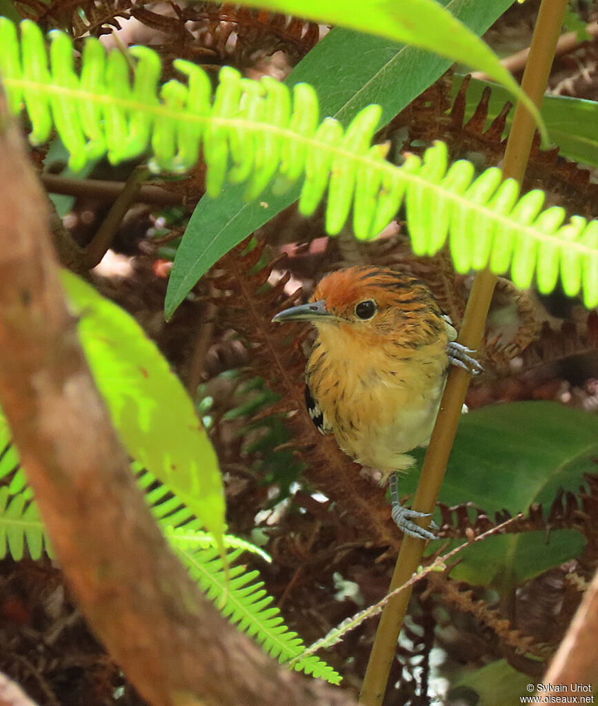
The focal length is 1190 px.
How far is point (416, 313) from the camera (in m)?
0.32
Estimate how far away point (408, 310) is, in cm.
32.2
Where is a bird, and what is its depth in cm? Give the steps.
Pixel: (378, 368)
Opposite edges: (363, 267), (403, 531)
Span in the image = sqrt((403 - 363)**2 + (531 - 267)**2) = 267 px
Actual span ~ 7.2 cm
Depth = focal length * actual span / span in the image = 1190 * 7.2 / 267 = 32.1 cm
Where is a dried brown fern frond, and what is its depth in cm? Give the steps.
Pixel: (287, 382)
Opposite edges: (228, 253), (376, 544)
Span in the image = sqrt((376 - 228)**2 + (544 - 253)**2) = 326 px
Actual span ~ 8.3 cm
Depth = focal length * actual span / span in the image = 1190 * 8.3 / 326 = 30.3 cm
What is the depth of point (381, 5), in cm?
16.3
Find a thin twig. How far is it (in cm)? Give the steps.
Pixel: (107, 190)
Opposite edges: (41, 181), (182, 199)
Span in the image = sqrt((182 - 41)**2 + (199 - 181)**2) = 142 px
Actual span ~ 4.2 cm
Depth = focal length * actual span / span in the image = 1190 * 4.2 / 142 = 35.2 cm
